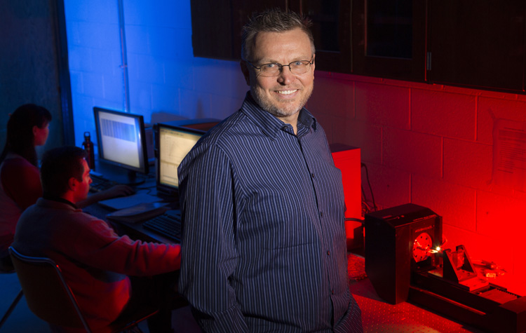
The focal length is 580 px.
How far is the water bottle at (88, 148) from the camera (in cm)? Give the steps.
Edge pixels: (83, 133), (94, 168)
Actual span ≈ 24.6 cm
Apparent span = √((94 - 83)² + (168 - 133)²) = 37 px
Distance from the camera = focal length × actual span / apparent span = 580 × 24.6 / 37 = 385.6 cm
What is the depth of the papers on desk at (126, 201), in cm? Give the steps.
Edge pixels: (103, 206), (155, 196)
Actual span ≈ 29.0 cm
Apparent span = √((155 - 103)² + (206 - 196)²) = 53 px
Distance from the camera = focal length × actual span / apparent span = 580 × 29.0 / 53 = 317.4 cm
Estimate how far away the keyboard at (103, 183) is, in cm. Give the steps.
Edge pixels: (91, 183), (116, 185)
Actual span ≈ 15.0 cm
Apparent span = √((116 - 91)² + (185 - 183)²) = 25 px
Distance from the camera = focal length × actual span / apparent span = 580 × 15.0 / 25 = 348.0 cm
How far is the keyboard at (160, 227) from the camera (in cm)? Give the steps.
Edge pixels: (142, 225), (181, 225)
Actual span ≈ 18.2 cm
Apparent span = 181 - 142 = 39 px
Distance from the camera = focal length × actual span / apparent span = 580 × 18.2 / 39 = 270.7 cm
